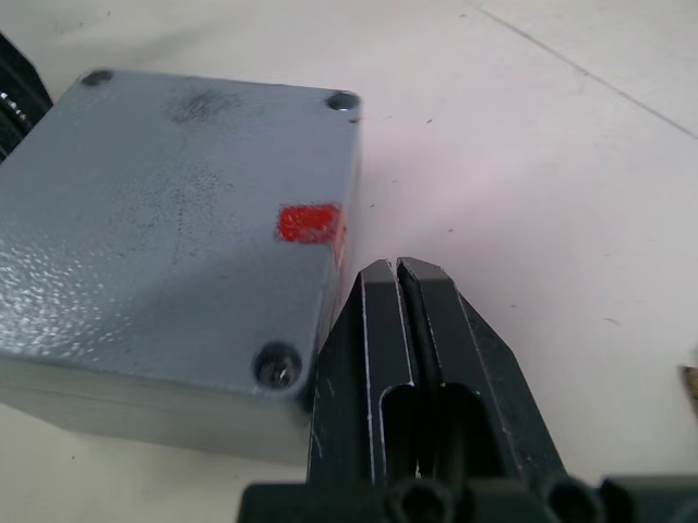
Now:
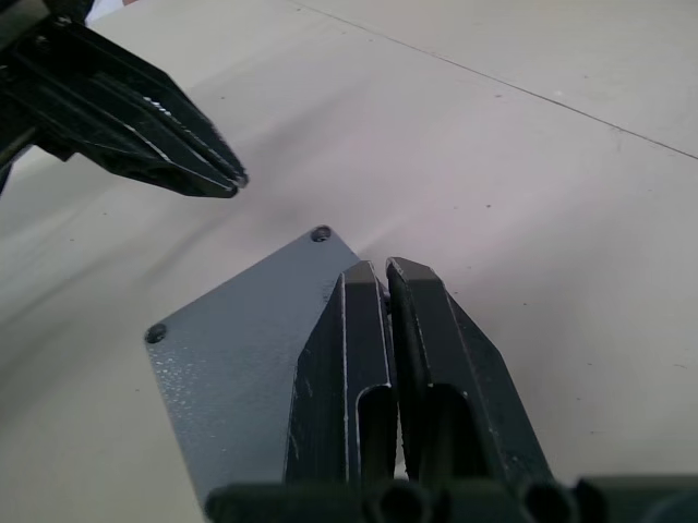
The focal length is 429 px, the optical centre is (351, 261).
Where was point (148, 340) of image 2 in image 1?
moved
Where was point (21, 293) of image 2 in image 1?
out of view
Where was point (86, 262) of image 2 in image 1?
out of view
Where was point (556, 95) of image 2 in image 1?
[525, 28]
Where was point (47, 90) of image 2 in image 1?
out of view
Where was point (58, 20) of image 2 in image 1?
out of view
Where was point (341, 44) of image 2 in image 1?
out of view
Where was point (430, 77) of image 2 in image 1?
out of view
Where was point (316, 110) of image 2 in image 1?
out of view
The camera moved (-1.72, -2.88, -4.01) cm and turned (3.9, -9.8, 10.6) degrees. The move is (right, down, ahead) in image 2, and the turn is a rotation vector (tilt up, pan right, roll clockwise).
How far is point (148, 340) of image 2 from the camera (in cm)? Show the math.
In image 1: it moved, so can't triangulate
Depth ≈ 13.9 cm
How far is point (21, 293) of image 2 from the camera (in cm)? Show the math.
In image 1: out of view, so can't triangulate
Depth ≈ 26.0 cm
